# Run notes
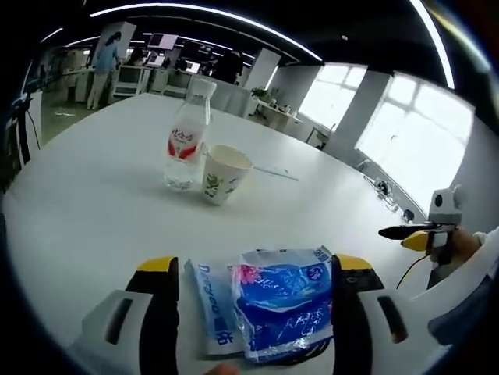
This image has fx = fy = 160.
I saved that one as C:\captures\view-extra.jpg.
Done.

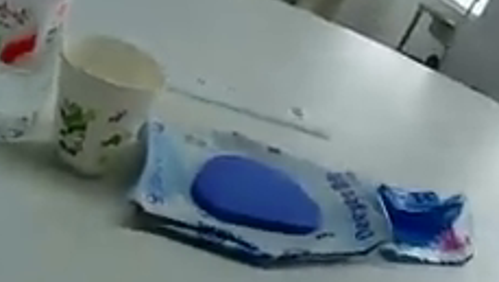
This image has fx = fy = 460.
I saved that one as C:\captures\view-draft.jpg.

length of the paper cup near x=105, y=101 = 95 mm
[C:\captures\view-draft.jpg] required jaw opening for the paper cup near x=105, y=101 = 60 mm
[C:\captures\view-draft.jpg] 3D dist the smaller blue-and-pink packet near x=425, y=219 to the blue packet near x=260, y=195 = 186 mm
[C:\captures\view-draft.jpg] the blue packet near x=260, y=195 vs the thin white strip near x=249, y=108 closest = The blue packet
